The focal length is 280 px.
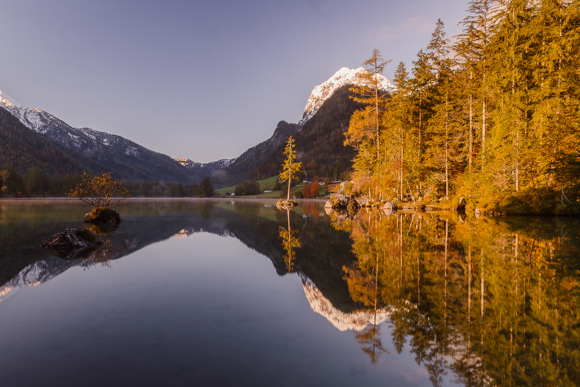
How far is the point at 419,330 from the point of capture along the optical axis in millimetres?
3736

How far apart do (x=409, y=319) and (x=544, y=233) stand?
40.3ft

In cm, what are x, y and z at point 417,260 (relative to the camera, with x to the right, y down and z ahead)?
(344, 181, 759)

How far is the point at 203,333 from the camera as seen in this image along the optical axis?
3723mm

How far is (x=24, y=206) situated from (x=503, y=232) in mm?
51680

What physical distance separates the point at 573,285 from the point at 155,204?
60026 mm

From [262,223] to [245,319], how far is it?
1460 centimetres

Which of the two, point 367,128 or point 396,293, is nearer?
point 396,293

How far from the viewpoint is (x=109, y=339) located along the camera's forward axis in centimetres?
356

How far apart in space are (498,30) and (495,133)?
10467mm

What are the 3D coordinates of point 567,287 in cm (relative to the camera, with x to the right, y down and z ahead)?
(527, 178, 532)

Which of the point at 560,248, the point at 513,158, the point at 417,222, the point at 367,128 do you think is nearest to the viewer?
the point at 560,248

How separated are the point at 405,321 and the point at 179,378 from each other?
306 cm

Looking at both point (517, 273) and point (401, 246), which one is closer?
point (517, 273)

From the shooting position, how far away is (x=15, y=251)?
29.2 feet

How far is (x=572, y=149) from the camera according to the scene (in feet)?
61.2

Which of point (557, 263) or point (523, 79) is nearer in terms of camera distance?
point (557, 263)

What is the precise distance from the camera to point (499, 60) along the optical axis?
76.2 feet

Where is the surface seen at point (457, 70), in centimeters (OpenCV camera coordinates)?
(1790, -1313, 2992)

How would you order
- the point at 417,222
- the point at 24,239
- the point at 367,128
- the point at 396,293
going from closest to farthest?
1. the point at 396,293
2. the point at 24,239
3. the point at 417,222
4. the point at 367,128

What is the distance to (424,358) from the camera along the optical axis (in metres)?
3.19

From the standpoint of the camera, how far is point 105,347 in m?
3.36

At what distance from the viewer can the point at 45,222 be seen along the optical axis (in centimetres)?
1748
